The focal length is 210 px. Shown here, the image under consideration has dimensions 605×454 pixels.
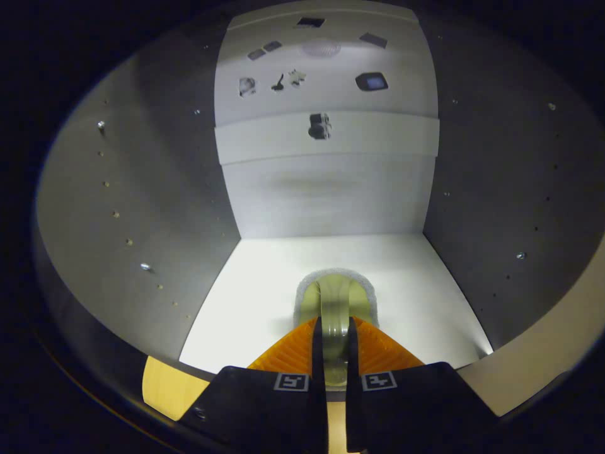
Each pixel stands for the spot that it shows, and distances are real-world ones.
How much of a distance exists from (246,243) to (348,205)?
0.187 metres

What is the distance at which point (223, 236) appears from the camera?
1.000 ft

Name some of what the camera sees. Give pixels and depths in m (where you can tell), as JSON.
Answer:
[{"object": "wooden strip", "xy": [164, 384]}, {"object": "horizontal rail", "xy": [382, 135], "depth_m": 0.240}]

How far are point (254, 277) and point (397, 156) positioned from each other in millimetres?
276

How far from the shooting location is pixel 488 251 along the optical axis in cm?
15.0

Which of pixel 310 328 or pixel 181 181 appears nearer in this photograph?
pixel 310 328

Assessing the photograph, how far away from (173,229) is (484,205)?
338 mm

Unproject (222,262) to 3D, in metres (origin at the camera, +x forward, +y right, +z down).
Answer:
(0.295, -0.124, 0.060)

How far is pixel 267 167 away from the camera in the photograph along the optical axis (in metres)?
0.288

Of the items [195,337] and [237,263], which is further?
[237,263]

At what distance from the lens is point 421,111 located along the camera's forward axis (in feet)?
0.679

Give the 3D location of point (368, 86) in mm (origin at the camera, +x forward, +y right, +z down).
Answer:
(204, 76, -217)

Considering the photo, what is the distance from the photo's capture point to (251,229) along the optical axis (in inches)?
13.76

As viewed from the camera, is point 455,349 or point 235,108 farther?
point 235,108

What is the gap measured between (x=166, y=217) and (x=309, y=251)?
0.208m

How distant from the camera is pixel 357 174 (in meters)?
0.277

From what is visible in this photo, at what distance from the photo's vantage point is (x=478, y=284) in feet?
0.534

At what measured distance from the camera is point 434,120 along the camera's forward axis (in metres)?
0.208
